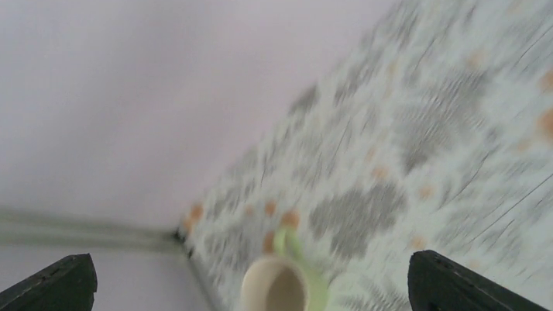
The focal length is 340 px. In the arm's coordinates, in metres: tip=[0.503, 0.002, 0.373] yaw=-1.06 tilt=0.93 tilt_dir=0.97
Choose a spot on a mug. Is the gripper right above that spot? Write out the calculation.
Mug: pixel (283, 285)
Where the gripper would land: (413, 273)
Offset right in the picture ≈ -0.139 m
Offset up in the picture ≈ -0.013 m
Picture right, in the arm's axes = (cos(yaw), sin(yaw)) = (cos(-1.06), sin(-1.06)) = (0.489, -0.872)
Picture up, in the arm's axes = (-sin(yaw), cos(yaw)) = (0.872, 0.489)
Move = offset right * picture right + offset up * picture up = -0.139 * (0.489, -0.872) + (-0.013) * (0.872, 0.489) = (-0.079, 0.115) m
New position = tip + move = (0.503, 0.002) + (-0.079, 0.115) = (0.424, 0.117) m
Distance to move = sqrt((-0.079)^2 + 0.115^2) = 0.140 m
Lined up (within 0.02 m)? 0.140 >= 0.02, so no
